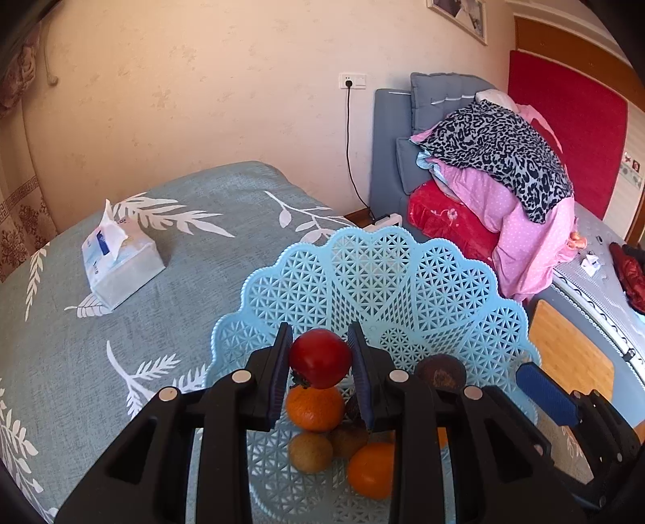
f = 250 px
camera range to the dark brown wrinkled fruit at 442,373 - 14.3 centimeters
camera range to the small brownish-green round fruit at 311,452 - 10.8 centimeters
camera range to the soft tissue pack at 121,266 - 20.3 centimeters
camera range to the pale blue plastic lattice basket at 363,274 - 20.4 centimeters
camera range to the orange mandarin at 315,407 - 12.7 centimeters
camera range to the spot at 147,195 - 35.2 centimeters
